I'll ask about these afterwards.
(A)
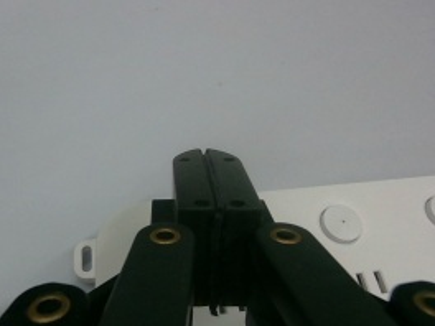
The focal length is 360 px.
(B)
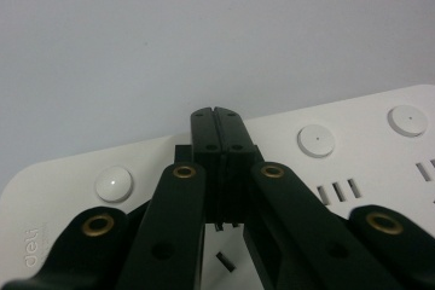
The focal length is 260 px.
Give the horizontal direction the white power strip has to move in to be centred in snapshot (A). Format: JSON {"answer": "left"}
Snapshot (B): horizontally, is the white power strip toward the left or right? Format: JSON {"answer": "right"}
